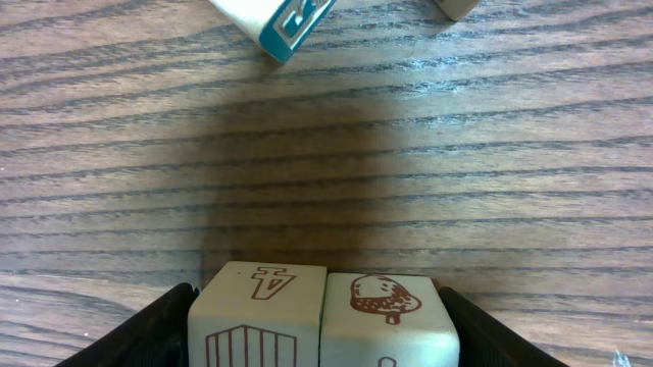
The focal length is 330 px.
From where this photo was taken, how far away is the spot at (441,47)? 3 inches
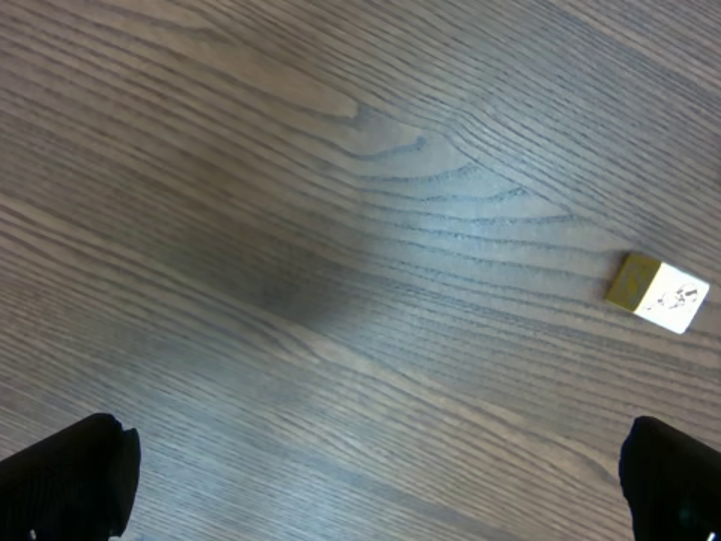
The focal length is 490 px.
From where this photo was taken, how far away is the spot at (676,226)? 11 inches
